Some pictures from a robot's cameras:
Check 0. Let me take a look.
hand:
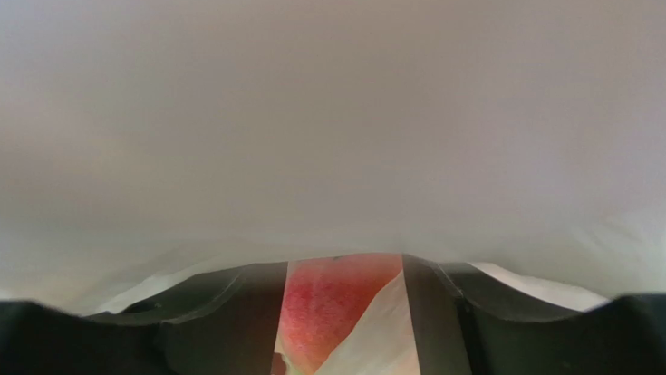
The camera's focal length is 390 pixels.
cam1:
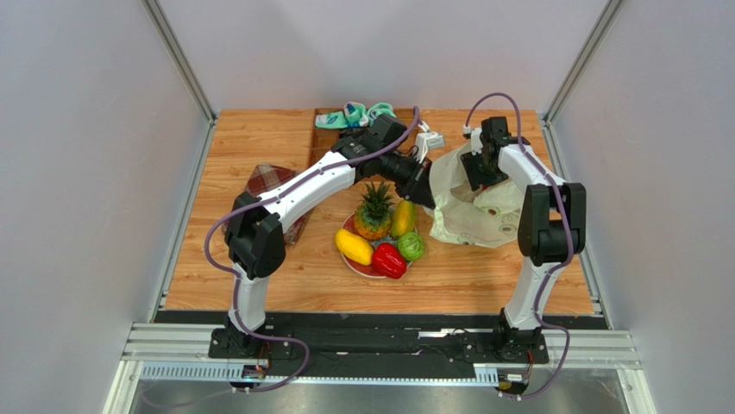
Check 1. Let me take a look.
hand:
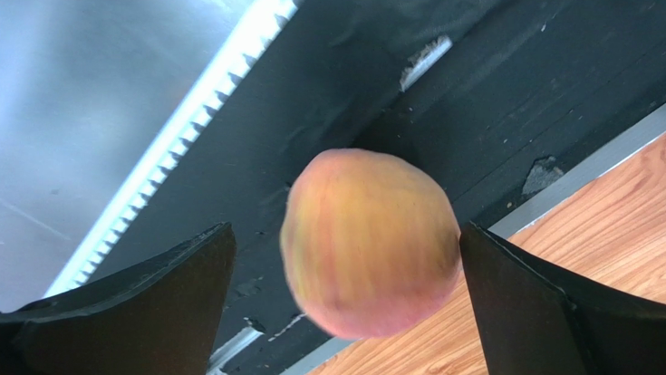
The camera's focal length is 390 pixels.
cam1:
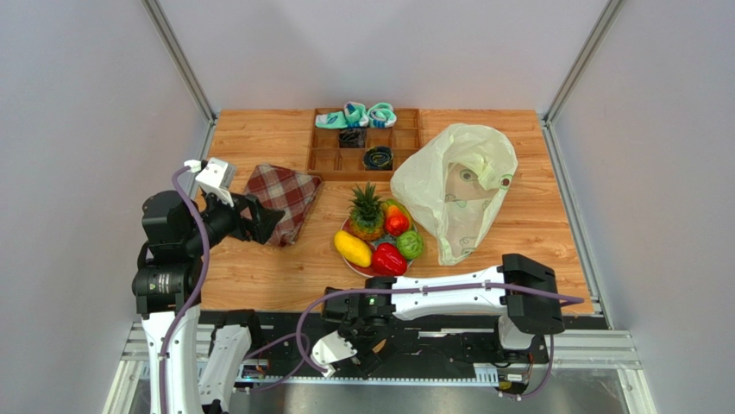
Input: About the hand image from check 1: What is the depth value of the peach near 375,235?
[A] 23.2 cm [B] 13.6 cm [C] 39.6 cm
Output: [B] 13.6 cm
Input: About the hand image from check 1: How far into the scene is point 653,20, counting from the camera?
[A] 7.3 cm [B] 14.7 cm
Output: [B] 14.7 cm
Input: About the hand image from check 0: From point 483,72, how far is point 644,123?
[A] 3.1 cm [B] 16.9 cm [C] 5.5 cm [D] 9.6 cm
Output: [D] 9.6 cm
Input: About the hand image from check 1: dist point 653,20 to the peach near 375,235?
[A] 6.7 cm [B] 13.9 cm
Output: [B] 13.9 cm
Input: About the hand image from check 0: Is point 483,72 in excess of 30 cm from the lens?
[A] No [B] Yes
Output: [A] No
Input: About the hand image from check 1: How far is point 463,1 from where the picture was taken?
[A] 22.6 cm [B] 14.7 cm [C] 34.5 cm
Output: [B] 14.7 cm
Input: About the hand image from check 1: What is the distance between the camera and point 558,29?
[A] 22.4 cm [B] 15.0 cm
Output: [B] 15.0 cm
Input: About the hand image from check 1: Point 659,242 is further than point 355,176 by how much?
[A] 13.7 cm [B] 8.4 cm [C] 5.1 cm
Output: [C] 5.1 cm
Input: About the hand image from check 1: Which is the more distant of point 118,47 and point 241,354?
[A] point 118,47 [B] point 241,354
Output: [B] point 241,354
